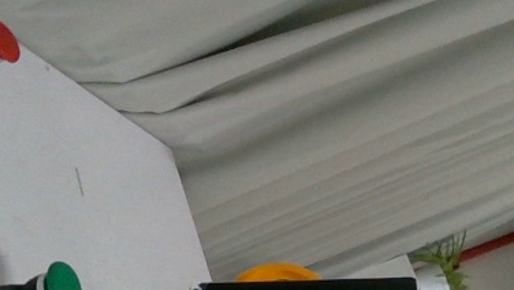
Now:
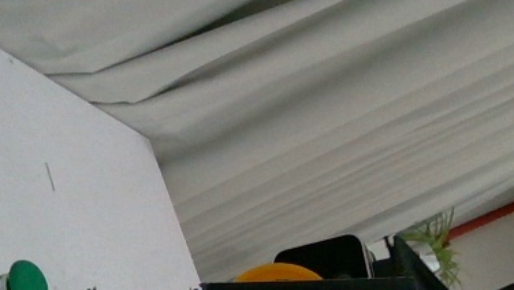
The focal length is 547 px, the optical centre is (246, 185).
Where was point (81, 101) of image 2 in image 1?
[110, 110]
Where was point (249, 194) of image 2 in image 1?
[265, 208]
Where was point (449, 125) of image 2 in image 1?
[466, 148]
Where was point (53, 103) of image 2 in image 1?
[85, 110]
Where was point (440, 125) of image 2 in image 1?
[458, 148]
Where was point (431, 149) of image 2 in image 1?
[447, 172]
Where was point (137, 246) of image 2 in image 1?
[157, 254]
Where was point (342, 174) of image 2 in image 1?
[357, 192]
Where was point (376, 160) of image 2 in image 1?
[392, 180]
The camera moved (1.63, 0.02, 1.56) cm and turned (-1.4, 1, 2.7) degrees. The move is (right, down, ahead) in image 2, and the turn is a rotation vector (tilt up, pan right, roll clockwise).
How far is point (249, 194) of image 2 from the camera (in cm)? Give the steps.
Same point in image 1: (265, 208)
Lens distortion: small
Corrected for the turn = (265, 208) rotated by (1.4, -1, -2.7) degrees = (256, 194)
Disparity in x = 256 - 249 = 7 px, too small to triangulate
Depth: about 124.5 cm
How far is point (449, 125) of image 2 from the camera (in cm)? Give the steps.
Same point in image 1: (466, 148)
Lens distortion: small
Corrected for the turn = (466, 148) rotated by (1.4, -1, -2.7) degrees = (453, 125)
Disparity in x = 453 - 449 = 4 px, too small to triangulate
Depth: about 134.2 cm
